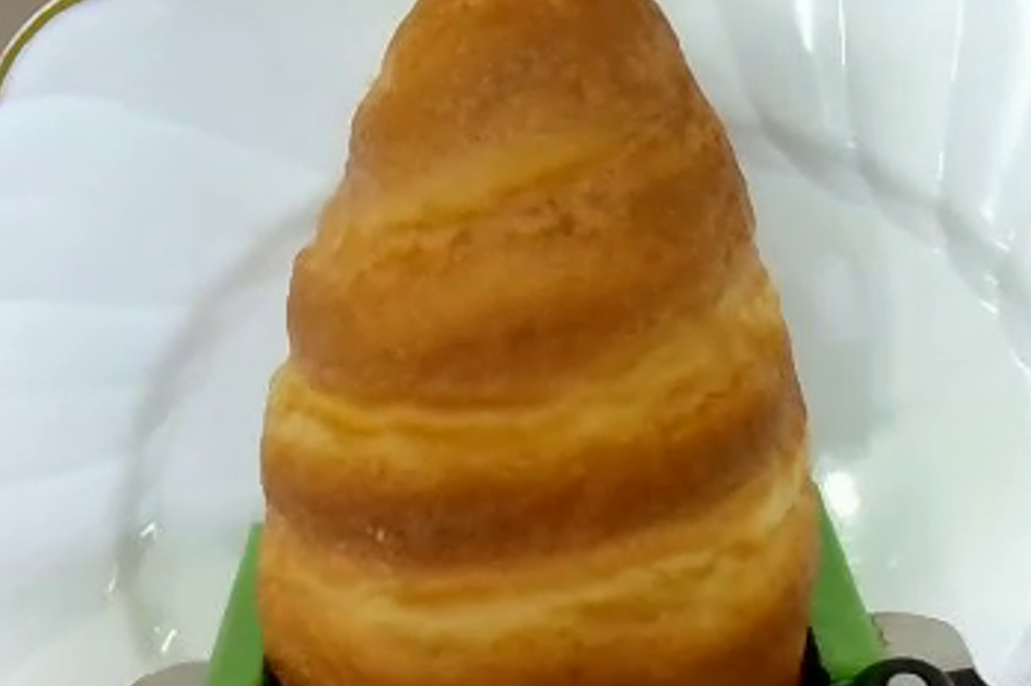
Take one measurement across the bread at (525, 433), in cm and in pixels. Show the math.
Real span ≈ 5.6 cm
Opposite edges: (264, 424), (807, 444)
Span in pixels = √((807 - 264)² + (444 - 424)²) = 543 px
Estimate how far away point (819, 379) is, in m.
0.130
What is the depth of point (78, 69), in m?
0.117
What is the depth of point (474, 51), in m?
0.094
